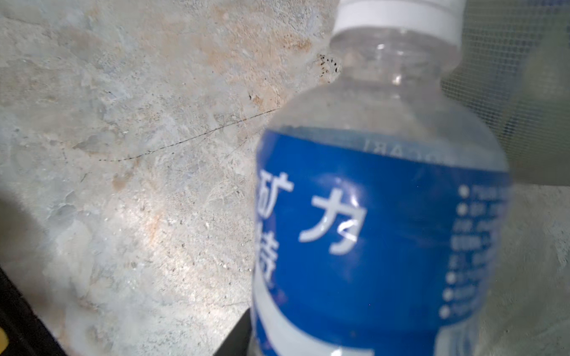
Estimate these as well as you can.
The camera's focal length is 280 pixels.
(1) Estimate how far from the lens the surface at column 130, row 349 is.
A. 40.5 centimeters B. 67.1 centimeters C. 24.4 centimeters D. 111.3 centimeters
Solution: C
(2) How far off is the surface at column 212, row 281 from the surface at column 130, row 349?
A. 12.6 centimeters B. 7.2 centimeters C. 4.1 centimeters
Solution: B
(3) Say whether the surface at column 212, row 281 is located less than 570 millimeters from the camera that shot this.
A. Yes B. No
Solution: A
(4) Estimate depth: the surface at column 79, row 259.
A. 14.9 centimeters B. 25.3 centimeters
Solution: B
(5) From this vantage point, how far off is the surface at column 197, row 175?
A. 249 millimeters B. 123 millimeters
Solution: A
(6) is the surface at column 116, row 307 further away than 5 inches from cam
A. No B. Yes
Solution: B
